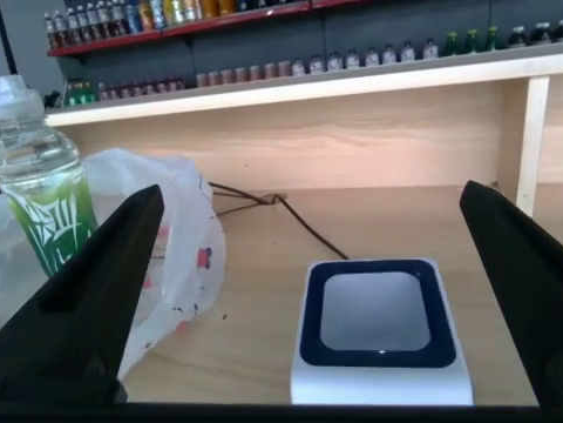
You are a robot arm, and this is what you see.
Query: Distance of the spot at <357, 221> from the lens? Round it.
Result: In this image, the depth of the spot at <357, 221> is roughly 52 centimetres.
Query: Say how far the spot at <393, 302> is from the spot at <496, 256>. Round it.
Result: Measured in 3D, the distance from the spot at <393, 302> to the spot at <496, 256> is 16 centimetres.
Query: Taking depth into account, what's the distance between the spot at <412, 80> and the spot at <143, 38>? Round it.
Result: The estimated distance from the spot at <143, 38> to the spot at <412, 80> is 188 centimetres.
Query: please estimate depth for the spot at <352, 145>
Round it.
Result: The spot at <352, 145> has a depth from the camera of 59 centimetres.
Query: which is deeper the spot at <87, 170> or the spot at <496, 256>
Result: For the spot at <87, 170> versus the spot at <496, 256>, the deeper object is the spot at <87, 170>.
